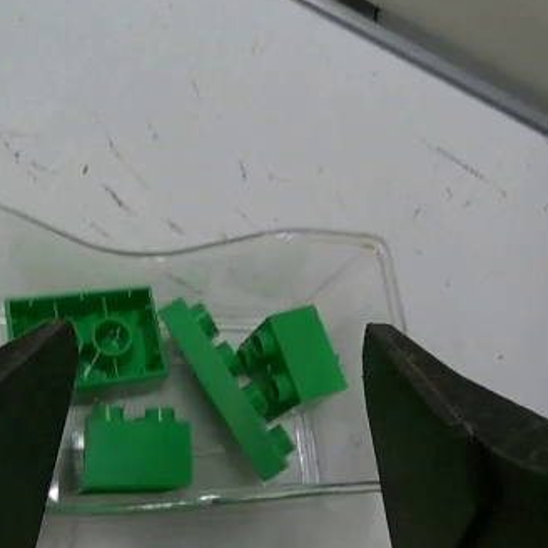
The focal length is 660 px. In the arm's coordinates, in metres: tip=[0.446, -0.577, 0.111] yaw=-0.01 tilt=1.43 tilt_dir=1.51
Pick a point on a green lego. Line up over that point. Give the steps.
Green lego: at (191, 324)
Spot straight below the gripper: (153, 412)
Error right in the picture ≈ 0.011 m
Error up in the picture ≈ 0.032 m
Picture right, in the arm's axes = (cos(yaw), sin(yaw)) = (cos(-0.01), sin(-0.01)) = (1.000, -0.010)
Picture up, in the arm's axes = (-sin(yaw), cos(yaw)) = (0.010, 1.000)
Move = error right × picture right + error up × picture up = 0.011 × (1.000, -0.010) + 0.032 × (0.010, 1.000) = (0.011, 0.032) m
Target = tip + move = (0.446, -0.577) + (0.011, 0.032) = (0.457, -0.545) m
Length of the move = √(0.011² + 0.032²) = 0.034 m
Lined up already (within 0.02 m)? 0.034 ≥ 0.02, so no
